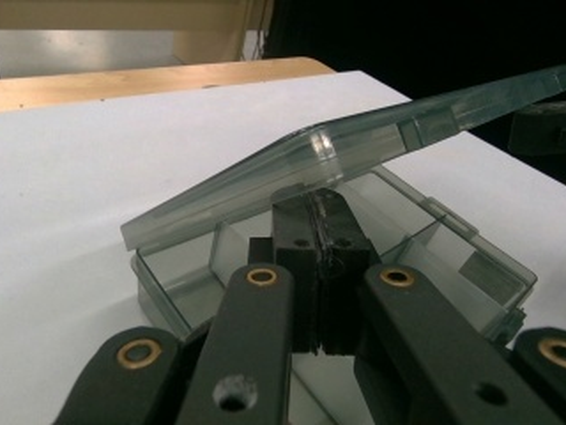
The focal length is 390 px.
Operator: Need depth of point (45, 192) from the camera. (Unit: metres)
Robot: around 0.241 m
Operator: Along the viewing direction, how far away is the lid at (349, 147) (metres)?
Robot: around 0.090 m
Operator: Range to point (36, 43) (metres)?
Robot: around 1.926 m
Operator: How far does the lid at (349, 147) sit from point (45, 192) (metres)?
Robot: around 0.227 m
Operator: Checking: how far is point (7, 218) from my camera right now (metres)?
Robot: around 0.218 m
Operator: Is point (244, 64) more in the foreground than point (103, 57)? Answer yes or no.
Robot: yes
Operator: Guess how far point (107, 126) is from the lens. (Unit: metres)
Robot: around 0.315 m
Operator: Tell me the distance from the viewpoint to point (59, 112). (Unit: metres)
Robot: around 0.311 m
